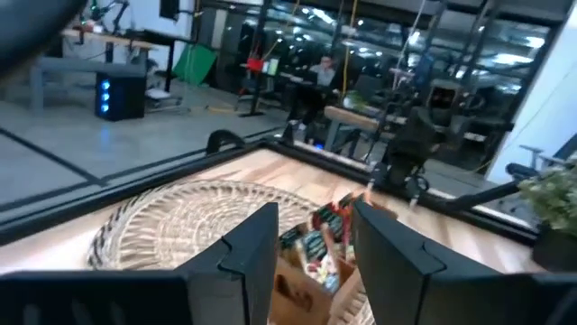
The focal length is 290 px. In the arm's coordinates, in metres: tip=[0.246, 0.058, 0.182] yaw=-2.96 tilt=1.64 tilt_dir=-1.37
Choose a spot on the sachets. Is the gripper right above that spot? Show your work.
Sachets: at (315, 246)
Where the gripper would land: below the image
Error right in the image: about 0.044 m
Error up in the image: about 0.164 m
Image right, in the arm's axes = (cos(yaw), sin(yaw)) = (cos(-2.96), sin(-2.96)) = (-0.984, -0.181)
Image up, in the arm's axes = (-sin(yaw), cos(yaw)) = (0.181, -0.984)
Move = error right * image right + error up * image up = 0.044 * (-0.984, -0.181) + 0.164 * (0.181, -0.984) = (-0.014, -0.169) m
New position = tip + move = (0.246, 0.058) + (-0.014, -0.169) = (0.232, -0.111) m
Length of the move = sqrt((-0.014)^2 + (-0.169)^2) = 0.170 m
Lined up (within 0.02 m)? 0.170 >= 0.02, so no
